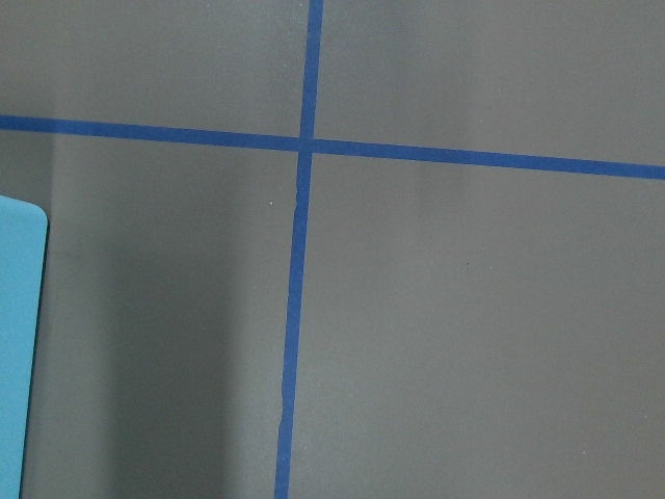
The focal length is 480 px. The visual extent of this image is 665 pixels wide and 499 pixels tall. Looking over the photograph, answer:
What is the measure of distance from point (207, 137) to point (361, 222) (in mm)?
127

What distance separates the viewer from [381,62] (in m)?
0.35

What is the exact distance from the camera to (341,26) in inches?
13.84

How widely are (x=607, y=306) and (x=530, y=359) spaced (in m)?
0.07

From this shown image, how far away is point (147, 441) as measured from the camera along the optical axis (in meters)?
0.35

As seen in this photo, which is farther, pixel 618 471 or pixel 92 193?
pixel 618 471

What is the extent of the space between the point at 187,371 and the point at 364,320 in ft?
0.44

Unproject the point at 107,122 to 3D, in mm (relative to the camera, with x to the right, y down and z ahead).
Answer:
(-159, -90, 343)

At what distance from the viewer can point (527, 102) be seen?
360 mm

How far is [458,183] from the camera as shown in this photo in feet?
1.17

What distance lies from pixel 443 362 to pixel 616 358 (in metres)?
0.13

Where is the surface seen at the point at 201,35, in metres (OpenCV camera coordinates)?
(-0.093, -0.153, 0.346)

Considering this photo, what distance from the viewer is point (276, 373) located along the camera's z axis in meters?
0.35

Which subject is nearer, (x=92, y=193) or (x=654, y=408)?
(x=92, y=193)

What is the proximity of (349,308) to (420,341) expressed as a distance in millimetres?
58

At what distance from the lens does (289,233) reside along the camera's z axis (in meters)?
0.35

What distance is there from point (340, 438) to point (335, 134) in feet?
0.73

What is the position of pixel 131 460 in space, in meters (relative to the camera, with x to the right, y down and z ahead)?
(-0.144, 0.152, 0.347)

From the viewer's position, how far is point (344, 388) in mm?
355

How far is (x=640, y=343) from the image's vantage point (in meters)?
0.37
